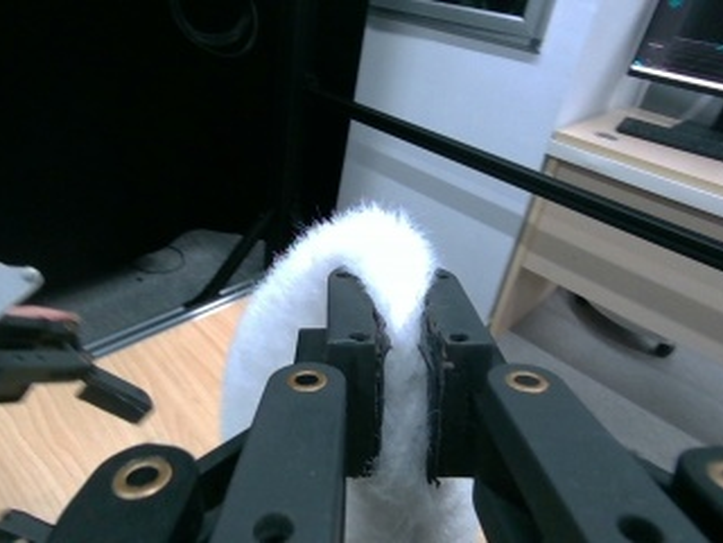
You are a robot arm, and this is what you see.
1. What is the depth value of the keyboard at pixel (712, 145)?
Depth: 1.28 m.
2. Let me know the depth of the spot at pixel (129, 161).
The camera is 1.53 m from the spot at pixel (129, 161).
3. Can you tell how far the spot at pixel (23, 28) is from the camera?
Approximately 1.16 m.
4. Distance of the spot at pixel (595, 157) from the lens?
Approximately 1.21 m.
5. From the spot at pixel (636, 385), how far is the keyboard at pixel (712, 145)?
roughly 0.75 m
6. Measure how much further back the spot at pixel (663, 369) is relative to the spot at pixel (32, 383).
I'd say 1.42 m.
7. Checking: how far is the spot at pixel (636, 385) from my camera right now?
1.58 m or so.
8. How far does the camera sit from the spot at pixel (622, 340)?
Its depth is about 1.77 m.
